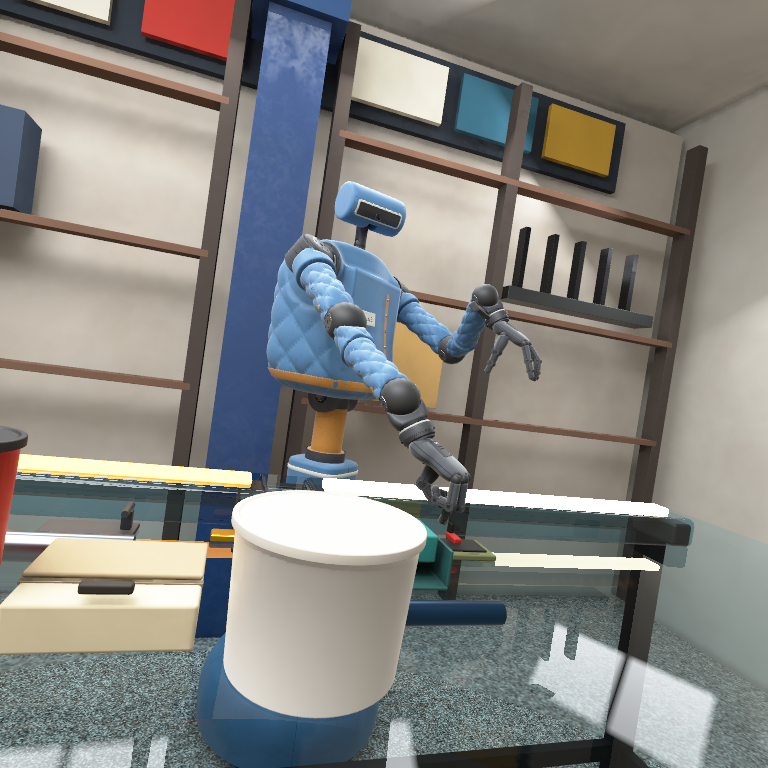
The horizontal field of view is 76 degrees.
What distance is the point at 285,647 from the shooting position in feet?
1.292

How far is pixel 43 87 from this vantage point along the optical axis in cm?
199.2

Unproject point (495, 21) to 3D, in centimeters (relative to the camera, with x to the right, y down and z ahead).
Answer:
(52.7, -171.4, 233.5)

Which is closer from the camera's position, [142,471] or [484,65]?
[142,471]

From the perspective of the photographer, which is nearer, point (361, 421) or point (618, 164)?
point (361, 421)

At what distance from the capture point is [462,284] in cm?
256.0

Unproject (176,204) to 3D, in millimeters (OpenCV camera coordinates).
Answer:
(-906, -784, 2157)

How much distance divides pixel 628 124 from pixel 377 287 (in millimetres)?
2222

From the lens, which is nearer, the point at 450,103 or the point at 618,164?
the point at 450,103

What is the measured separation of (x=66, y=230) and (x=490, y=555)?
73.72 inches

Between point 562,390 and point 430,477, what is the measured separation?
211.8 cm

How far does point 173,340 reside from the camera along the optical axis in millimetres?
2189

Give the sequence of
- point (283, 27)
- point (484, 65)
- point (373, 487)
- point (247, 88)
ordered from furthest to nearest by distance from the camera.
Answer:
1. point (484, 65)
2. point (247, 88)
3. point (283, 27)
4. point (373, 487)

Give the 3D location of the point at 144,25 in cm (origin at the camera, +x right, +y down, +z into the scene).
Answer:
(-96.5, -144.5, 199.1)

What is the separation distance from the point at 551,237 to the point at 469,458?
45.41 inches

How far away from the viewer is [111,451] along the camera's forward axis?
7.045 feet

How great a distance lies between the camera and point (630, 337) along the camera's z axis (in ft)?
8.330

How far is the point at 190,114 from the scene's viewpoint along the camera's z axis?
7.052ft

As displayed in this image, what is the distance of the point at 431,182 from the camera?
8.128 ft

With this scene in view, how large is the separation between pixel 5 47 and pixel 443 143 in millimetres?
1782

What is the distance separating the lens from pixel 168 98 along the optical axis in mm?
2121

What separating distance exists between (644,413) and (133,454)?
278.1cm

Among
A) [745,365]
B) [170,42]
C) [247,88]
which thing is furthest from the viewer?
[745,365]
